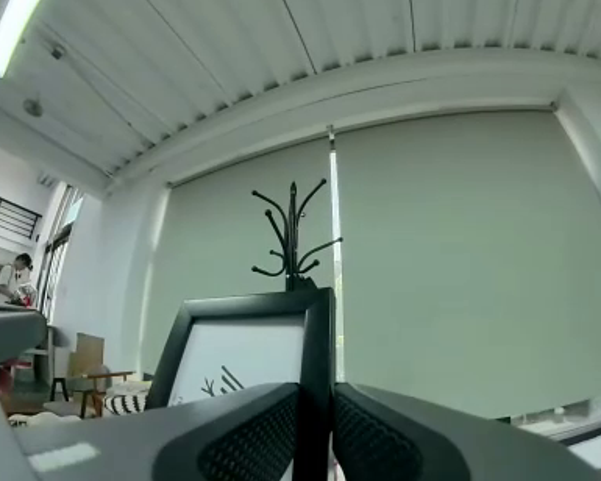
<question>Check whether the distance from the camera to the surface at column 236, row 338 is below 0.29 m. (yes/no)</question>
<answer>Yes.</answer>
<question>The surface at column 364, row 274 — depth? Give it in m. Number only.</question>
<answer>1.23</answer>
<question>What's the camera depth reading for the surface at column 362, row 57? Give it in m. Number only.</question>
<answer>1.39</answer>
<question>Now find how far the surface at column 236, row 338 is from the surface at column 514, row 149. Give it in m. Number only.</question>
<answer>1.80</answer>
